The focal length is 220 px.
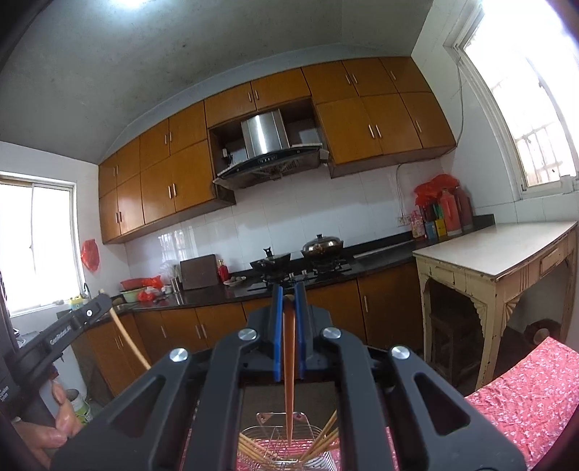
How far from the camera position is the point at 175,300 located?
1.616 meters

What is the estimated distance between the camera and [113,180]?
1758 mm

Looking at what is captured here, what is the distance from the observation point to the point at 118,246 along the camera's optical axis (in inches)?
80.82

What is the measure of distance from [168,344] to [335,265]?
1461 mm

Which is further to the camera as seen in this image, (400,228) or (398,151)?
(400,228)

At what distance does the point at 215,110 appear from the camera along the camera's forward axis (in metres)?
1.573

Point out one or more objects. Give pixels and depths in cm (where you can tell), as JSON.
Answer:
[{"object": "wire utensil basket", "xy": [279, 438]}, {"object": "worktop", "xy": [525, 399]}, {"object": "worn cream side table", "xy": [496, 261]}, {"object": "hob", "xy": [300, 268], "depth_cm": 159.8}]

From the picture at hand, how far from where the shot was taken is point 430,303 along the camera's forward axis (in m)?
1.091

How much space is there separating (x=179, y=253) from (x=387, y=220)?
1973 mm

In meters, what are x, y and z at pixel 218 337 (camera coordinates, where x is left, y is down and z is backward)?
(0.487, 0.701, -1.386)

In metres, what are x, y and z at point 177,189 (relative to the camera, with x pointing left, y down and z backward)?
(0.901, -0.383, -1.626)

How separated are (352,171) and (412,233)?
0.727 m

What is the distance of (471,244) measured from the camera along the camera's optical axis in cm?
85.8

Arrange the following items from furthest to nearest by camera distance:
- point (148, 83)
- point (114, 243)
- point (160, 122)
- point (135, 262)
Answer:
point (135, 262) → point (114, 243) → point (160, 122) → point (148, 83)

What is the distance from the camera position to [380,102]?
138.4 cm

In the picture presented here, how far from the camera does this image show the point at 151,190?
1.671 meters

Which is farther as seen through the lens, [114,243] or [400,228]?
[114,243]

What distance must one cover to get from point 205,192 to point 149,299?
3.895ft
